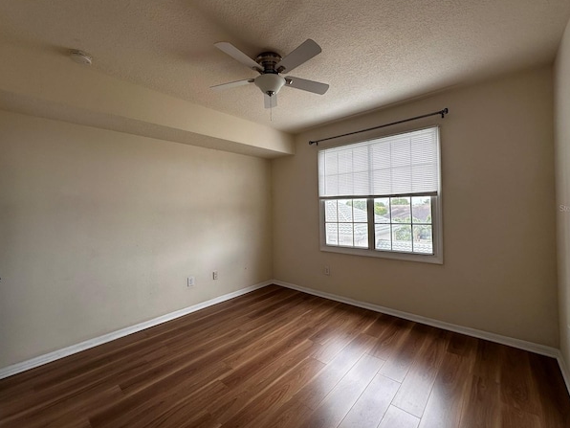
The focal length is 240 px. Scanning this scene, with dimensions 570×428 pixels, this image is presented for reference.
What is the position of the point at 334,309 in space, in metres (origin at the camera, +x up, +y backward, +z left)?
(-1.28, -3.27, -0.67)

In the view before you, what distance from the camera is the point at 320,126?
363 cm

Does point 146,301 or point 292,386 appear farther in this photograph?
point 146,301

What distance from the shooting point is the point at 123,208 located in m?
2.77

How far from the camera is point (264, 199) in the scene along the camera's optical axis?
4.30m

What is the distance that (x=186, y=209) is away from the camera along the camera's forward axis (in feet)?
10.8

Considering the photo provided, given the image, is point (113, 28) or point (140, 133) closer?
point (113, 28)

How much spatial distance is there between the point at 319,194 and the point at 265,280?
1.83 m

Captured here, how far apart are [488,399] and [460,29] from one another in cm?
258

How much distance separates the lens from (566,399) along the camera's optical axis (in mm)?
1651

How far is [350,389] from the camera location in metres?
1.85

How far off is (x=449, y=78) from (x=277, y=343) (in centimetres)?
313

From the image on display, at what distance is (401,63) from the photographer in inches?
79.6

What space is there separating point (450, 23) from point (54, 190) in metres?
3.57

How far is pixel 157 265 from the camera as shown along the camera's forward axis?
3.04 meters

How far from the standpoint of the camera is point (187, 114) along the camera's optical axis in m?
2.71

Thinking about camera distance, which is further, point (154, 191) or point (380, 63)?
point (154, 191)

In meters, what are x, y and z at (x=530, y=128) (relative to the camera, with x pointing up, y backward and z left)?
(0.78, -2.13, -2.24)

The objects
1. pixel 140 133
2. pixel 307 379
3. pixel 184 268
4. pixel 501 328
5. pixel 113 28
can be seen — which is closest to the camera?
pixel 113 28

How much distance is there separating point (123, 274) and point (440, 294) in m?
3.55

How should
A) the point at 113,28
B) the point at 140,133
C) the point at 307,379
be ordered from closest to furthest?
1. the point at 113,28
2. the point at 307,379
3. the point at 140,133

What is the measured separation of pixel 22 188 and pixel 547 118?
15.4 feet

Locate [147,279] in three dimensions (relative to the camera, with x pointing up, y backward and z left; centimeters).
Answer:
(-78, -296, 165)
